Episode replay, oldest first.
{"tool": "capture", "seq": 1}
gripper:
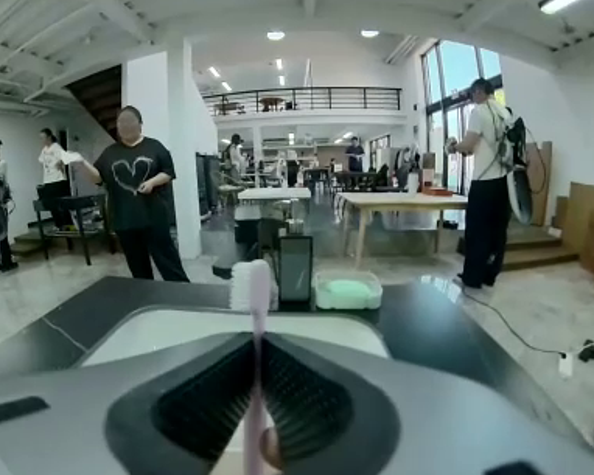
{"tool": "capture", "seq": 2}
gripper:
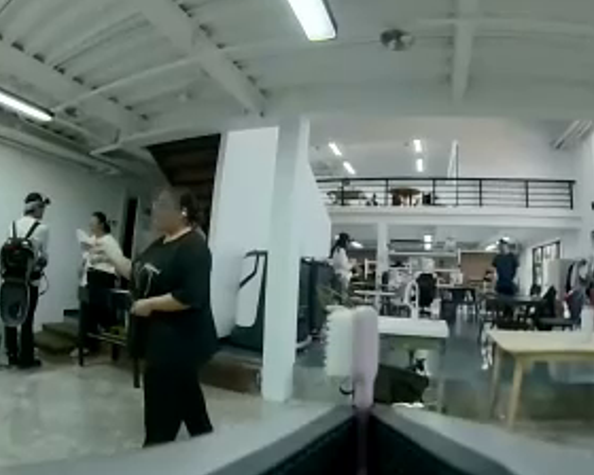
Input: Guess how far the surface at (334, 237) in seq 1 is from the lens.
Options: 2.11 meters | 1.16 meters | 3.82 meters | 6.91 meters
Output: 2.11 meters
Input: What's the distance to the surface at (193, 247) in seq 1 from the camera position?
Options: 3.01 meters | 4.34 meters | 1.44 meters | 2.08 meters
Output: 2.08 meters
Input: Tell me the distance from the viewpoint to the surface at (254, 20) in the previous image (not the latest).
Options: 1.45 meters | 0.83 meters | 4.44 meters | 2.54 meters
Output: 1.45 meters
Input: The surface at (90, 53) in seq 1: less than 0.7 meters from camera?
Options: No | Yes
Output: No
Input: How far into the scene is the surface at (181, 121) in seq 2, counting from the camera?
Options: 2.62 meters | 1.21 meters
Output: 2.62 meters
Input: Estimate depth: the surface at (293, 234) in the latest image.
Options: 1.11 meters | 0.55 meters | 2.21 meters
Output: 2.21 meters
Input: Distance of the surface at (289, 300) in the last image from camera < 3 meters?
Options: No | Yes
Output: Yes
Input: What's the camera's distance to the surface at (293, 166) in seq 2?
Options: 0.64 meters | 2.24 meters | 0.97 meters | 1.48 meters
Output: 2.24 meters
